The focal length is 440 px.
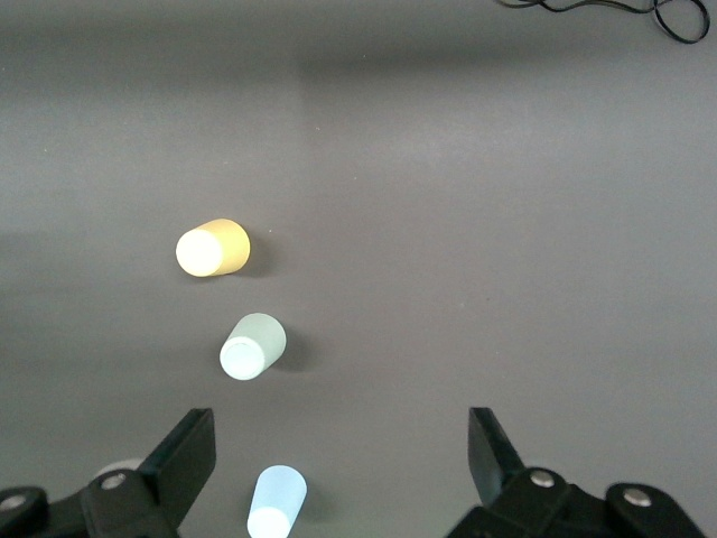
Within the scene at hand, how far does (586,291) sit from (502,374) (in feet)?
0.540

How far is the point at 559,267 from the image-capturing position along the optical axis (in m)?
0.595

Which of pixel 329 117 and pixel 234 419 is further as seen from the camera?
pixel 234 419

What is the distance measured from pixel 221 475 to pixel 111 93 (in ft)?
1.862

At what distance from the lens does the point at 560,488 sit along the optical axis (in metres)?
0.101

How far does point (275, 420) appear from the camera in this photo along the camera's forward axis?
64.0 cm

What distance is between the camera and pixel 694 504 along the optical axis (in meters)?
0.645

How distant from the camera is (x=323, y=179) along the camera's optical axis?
58.4 cm

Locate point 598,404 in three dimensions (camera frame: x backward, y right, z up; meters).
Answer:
(-0.625, 0.345, -0.194)

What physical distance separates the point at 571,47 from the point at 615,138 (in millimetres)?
130

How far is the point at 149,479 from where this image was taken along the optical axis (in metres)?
0.113

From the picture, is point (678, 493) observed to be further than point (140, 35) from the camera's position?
Yes

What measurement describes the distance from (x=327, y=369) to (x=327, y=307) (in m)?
0.091

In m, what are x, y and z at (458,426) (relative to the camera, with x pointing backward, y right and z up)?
(-0.635, 0.143, -0.229)

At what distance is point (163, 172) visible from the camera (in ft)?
1.927

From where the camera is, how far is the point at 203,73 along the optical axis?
566 mm

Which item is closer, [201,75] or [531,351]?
[201,75]

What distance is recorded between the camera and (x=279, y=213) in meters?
0.593

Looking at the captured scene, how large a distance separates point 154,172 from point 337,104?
0.266m

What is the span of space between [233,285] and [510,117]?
0.438 metres

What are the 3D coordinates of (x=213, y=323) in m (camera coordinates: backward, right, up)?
(-0.619, -0.212, -0.075)
